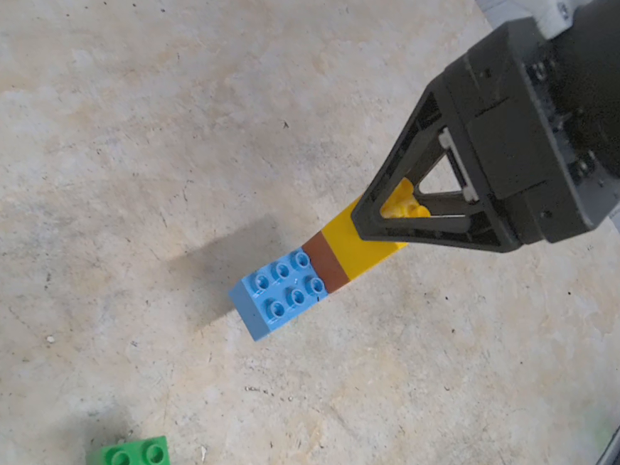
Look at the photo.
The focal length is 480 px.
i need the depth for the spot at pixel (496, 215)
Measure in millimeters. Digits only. 177
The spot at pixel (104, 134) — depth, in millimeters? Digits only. 304
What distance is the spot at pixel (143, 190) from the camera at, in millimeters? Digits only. 303
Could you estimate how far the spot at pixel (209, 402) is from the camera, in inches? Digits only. 10.6
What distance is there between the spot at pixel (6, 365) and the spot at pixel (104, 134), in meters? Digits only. 0.153
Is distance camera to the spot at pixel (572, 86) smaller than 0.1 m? No.
